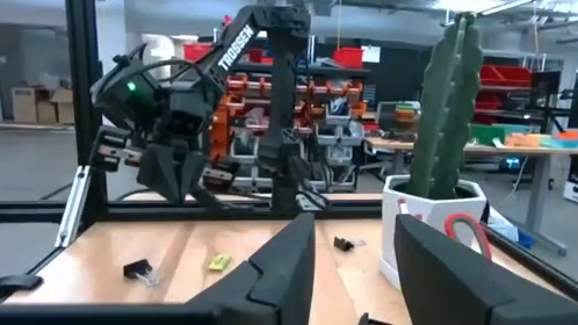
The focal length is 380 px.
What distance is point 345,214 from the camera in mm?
774

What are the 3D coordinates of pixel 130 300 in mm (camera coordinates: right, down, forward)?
(-195, 170, 477)

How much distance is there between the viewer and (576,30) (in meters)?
4.799

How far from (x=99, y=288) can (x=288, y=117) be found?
417 millimetres

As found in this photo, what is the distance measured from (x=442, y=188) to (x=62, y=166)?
4579 mm

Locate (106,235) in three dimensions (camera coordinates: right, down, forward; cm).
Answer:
(-31.5, 12.6, 67.2)

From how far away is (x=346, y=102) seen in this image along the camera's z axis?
233.2cm

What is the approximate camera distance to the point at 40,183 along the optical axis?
358.8 cm

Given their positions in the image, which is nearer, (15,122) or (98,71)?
(98,71)

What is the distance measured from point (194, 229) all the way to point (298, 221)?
2.102 feet

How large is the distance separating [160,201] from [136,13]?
5.442 meters

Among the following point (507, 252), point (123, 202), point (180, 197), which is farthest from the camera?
point (123, 202)

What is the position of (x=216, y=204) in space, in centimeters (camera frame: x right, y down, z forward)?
(-14.1, 8.4, 75.2)

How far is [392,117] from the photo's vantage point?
9.643 feet

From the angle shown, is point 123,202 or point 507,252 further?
point 123,202

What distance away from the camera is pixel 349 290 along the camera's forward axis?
0.503 m

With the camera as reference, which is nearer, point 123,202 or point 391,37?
point 123,202

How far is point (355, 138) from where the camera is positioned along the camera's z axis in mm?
2383

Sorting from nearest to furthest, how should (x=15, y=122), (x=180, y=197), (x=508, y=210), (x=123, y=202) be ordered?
(x=180, y=197) → (x=123, y=202) → (x=508, y=210) → (x=15, y=122)

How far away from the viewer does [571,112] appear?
138.63 inches

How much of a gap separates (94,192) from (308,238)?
2.368 ft

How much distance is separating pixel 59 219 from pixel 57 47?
5.938 metres

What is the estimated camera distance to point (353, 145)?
243.6 cm
